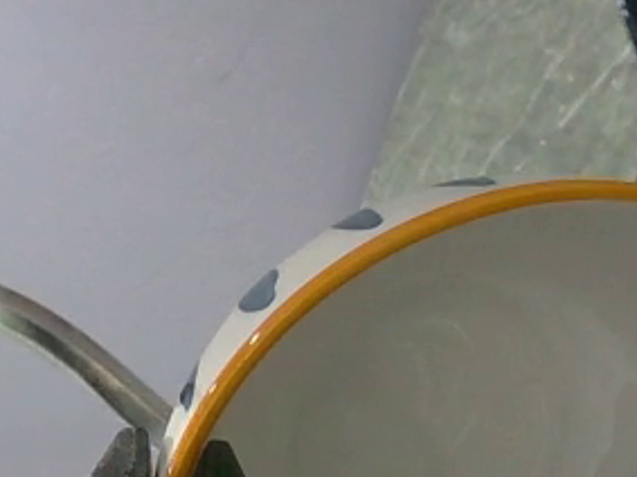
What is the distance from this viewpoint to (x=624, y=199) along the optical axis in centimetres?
13.8

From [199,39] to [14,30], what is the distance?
15.8cm

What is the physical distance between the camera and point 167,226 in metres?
0.826

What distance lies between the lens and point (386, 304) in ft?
0.508

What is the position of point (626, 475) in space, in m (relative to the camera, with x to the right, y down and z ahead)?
(0.058, 0.045, 0.169)

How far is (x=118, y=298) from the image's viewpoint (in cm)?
83.8

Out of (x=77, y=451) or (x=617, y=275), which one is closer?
(x=617, y=275)

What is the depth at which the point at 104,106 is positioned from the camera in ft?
2.579

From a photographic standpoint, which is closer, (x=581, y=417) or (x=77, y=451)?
(x=581, y=417)

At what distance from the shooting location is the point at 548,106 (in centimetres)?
51.6

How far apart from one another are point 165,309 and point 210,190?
0.125 metres

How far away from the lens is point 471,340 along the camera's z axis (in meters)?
0.162

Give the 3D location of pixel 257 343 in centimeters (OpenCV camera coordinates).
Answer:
(-0.9, 1.5, 12.2)

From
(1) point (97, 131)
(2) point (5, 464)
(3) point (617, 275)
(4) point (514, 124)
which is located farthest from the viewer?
(2) point (5, 464)

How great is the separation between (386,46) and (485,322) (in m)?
0.677

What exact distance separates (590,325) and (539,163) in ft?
1.172

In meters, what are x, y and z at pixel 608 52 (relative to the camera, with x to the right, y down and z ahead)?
(0.141, -0.089, 0.467)

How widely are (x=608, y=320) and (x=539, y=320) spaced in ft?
0.038

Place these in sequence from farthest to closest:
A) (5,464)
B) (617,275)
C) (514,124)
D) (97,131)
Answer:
1. (5,464)
2. (97,131)
3. (514,124)
4. (617,275)

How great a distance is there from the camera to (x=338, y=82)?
81.5cm

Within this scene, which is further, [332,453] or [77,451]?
[77,451]

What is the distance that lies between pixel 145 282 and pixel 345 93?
0.254 meters

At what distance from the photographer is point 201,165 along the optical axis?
2.676ft
